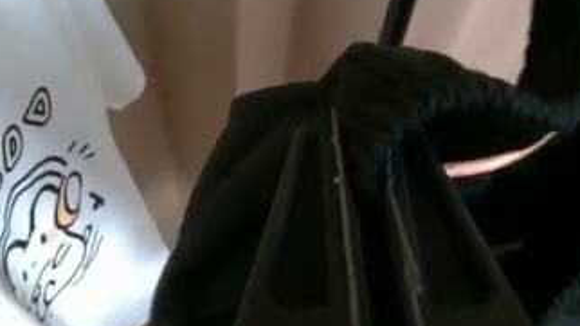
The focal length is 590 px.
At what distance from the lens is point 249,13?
72.3 cm

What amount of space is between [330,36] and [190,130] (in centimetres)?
25.0

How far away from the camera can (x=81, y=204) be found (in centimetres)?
55.5

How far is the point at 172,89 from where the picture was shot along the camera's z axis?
795mm

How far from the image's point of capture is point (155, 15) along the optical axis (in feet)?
2.22

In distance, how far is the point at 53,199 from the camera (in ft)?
1.65

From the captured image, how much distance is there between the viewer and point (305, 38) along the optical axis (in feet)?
2.66

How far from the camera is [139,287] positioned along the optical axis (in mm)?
767

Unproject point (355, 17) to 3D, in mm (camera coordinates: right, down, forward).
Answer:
(92, -205, 818)

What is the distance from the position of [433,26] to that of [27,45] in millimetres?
669

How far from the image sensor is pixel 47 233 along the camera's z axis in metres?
0.51

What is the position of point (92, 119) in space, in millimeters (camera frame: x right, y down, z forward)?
(-172, -39, 521)

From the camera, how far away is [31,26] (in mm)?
394

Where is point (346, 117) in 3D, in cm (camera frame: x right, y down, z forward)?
(1.2, -0.9, 12.1)
